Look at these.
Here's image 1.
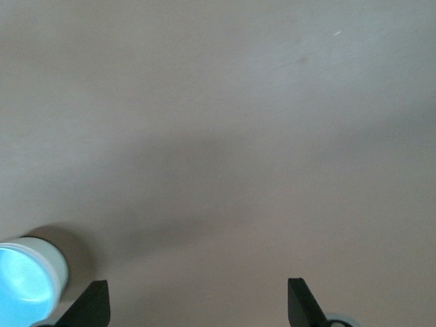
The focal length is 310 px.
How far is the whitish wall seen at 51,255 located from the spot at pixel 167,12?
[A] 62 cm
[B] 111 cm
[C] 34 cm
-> C
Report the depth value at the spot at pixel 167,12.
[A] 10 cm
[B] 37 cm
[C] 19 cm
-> B
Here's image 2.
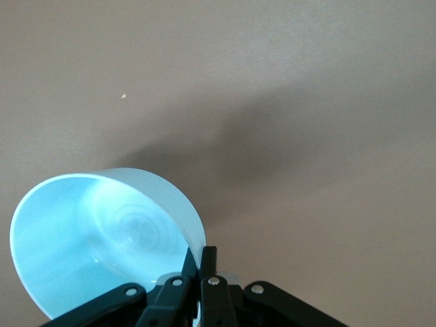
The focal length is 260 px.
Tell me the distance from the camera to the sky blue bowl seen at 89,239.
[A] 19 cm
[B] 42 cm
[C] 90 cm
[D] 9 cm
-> A
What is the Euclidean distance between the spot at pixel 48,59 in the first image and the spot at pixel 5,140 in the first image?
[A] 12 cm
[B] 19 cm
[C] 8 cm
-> A
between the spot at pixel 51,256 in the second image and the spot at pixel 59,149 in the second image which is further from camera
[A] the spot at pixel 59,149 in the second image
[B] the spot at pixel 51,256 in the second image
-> A
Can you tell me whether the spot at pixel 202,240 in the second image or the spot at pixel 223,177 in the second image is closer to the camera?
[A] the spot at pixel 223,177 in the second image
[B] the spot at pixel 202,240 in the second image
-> B
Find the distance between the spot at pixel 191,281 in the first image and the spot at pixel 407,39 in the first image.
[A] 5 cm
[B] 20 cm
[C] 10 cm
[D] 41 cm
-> D
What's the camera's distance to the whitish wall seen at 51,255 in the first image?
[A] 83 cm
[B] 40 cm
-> B
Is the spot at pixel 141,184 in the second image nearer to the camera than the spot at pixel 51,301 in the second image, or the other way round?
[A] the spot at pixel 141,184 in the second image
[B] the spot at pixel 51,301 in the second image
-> A
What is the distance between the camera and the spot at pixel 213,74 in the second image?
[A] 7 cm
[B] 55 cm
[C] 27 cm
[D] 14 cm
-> C
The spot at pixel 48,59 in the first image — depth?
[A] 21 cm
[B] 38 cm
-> B
